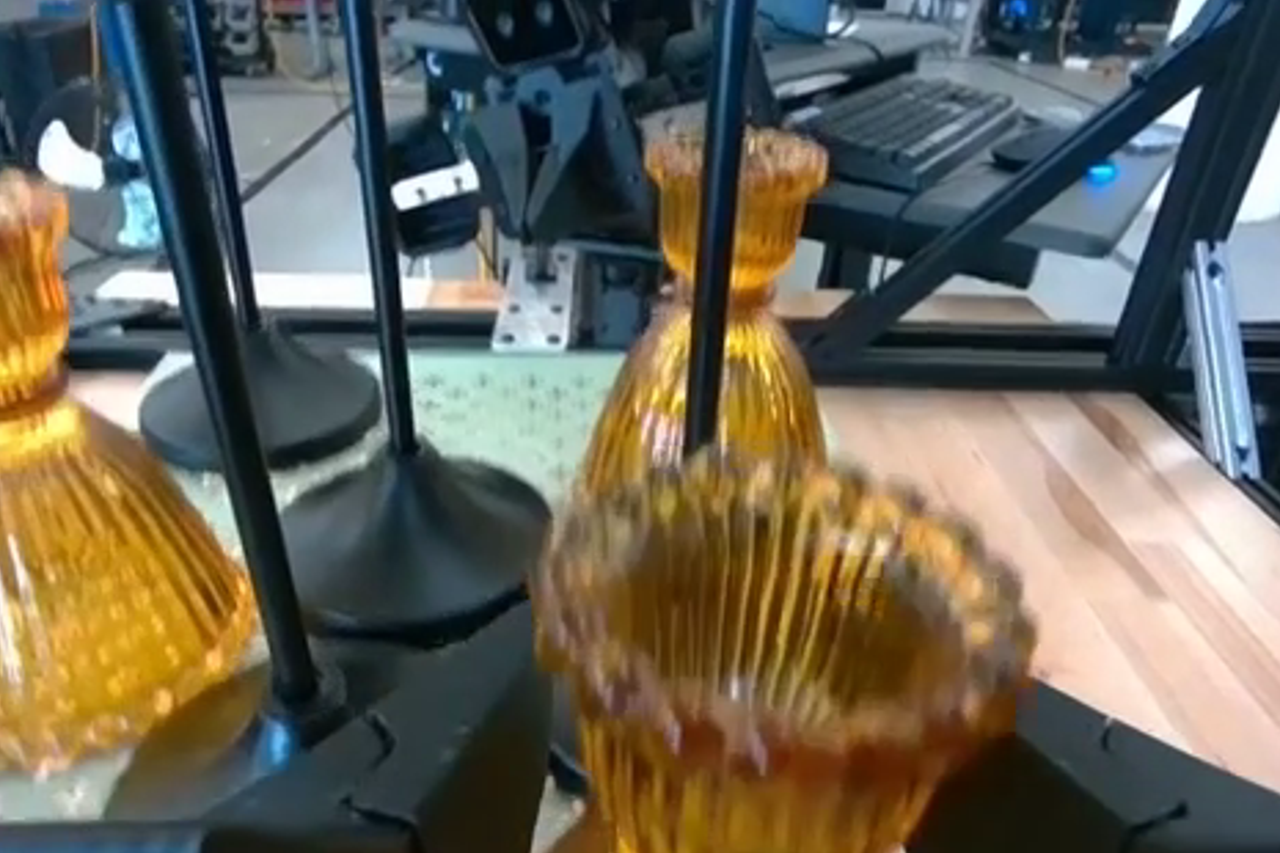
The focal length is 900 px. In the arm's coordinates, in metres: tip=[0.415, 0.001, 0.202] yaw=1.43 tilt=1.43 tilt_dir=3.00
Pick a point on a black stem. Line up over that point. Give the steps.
Black stem: at (725, 108)
Spot straight below the gripper: (710, 643)
Offset right in the image ≈ 0.002 m
Offset up in the image ≈ 0.046 m
Image right, in the arm's axes = (cos(yaw), sin(yaw)) = (cos(1.43), sin(1.43)) = (0.140, 0.990)
Image up, in the arm's axes = (-sin(yaw), cos(yaw)) = (-0.990, 0.140)
Move = offset right × image right + offset up × image up = 0.002 × (0.140, 0.990) + 0.046 × (-0.990, 0.140) = (-0.045, 0.008) m
Target = tip + move = (0.415, 0.001) + (-0.045, 0.008) = (0.370, 0.009) m
Distance to move = √((-0.045)² + 0.008²) = 0.046 m
Lined up before moving (within 0.02 m)? 0.046 ≥ 0.02, so no
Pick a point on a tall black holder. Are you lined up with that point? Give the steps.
Tall black holder: at (317, 400)
Spot straight below the gripper: (710, 643)
Offset right in the image ≈ -0.102 m
Offset up in the image ≈ 0.160 m
Image right, in the arm's axes = (cos(yaw), sin(yaw)) = (cos(1.43), sin(1.43)) = (0.140, 0.990)
Image up, in the arm's axes = (-sin(yaw), cos(yaw)) = (-0.990, 0.140)
Move = offset right × image right + offset up × image up = -0.102 × (0.140, 0.990) + 0.160 × (-0.990, 0.140) = (-0.173, -0.079) m
Target = tip + move = (0.415, 0.001) + (-0.173, -0.079) = (0.242, -0.078) m
Distance to move = √((-0.173)² + (-0.079)²) = 0.190 m
Lined up (within 0.02 m)? 0.190 ≥ 0.02, so no
